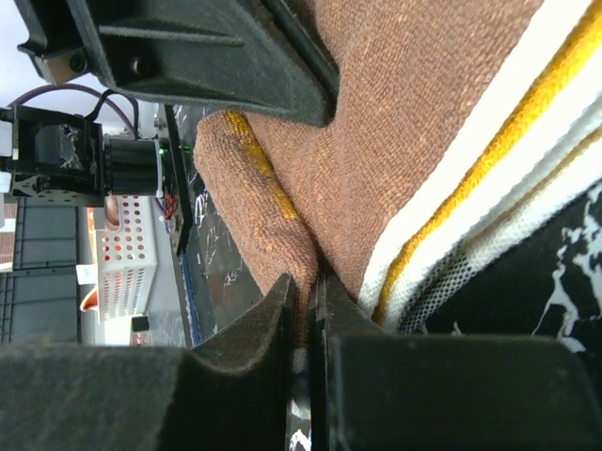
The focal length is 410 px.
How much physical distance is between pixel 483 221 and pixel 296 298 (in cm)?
6.4

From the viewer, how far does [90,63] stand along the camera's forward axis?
15.4 centimetres

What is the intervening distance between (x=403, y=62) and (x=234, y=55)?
6.0 centimetres

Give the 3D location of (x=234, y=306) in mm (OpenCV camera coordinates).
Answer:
(-44, 54, 276)

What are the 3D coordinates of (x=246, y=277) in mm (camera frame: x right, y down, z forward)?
(-33, 32, 253)

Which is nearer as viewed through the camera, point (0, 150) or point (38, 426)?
point (38, 426)

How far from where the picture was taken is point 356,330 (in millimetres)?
86

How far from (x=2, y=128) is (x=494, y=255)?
0.425 metres

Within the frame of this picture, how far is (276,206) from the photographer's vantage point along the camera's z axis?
152 mm

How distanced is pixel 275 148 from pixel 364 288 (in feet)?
0.257

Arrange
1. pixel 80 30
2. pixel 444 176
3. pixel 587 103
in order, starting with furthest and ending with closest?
pixel 80 30 → pixel 444 176 → pixel 587 103

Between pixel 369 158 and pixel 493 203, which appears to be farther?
pixel 369 158

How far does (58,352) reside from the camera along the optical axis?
35 mm

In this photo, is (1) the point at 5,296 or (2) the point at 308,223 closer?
(2) the point at 308,223

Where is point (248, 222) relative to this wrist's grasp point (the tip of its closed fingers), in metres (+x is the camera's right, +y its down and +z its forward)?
(-0.022, -0.020, 0.007)

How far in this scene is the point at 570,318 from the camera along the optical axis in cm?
7.6

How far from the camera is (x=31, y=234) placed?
2.345 metres

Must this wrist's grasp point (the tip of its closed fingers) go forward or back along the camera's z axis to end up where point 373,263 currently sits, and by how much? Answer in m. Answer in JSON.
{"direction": "back", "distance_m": 0.044}

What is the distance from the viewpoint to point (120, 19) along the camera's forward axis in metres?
0.141

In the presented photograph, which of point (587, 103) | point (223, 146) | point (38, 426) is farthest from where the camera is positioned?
point (223, 146)

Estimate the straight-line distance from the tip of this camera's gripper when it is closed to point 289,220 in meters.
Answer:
0.022

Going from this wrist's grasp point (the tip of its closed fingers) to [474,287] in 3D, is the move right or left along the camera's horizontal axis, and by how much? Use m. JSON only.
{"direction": "right", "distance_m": 0.040}

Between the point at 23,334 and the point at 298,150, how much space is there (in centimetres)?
235.8

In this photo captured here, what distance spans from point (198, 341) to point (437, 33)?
14.27 inches

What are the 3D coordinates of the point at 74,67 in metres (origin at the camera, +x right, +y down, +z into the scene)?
(-0.081, -0.057, 0.152)

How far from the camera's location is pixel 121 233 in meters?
0.631

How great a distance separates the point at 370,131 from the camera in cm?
10.8
